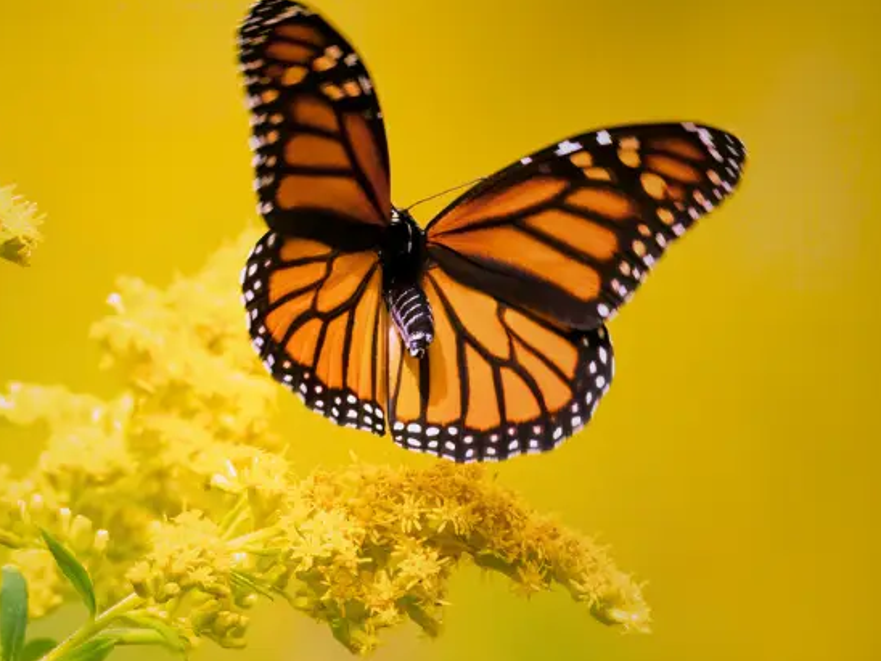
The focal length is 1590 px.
1. Need depth of the spot at (137, 18) from the camera.
approx. 314 mm
2. Distance from camera: which is greater, the spot at (301, 528) or the butterfly seen at (457, 277)?
the butterfly seen at (457, 277)
3. What's the distance to the yellow flower cluster seen at (235, 494) from the camera position?
approx. 223 mm
4. between the spot at (576, 322) and the spot at (809, 36) which is further from camera
the spot at (809, 36)
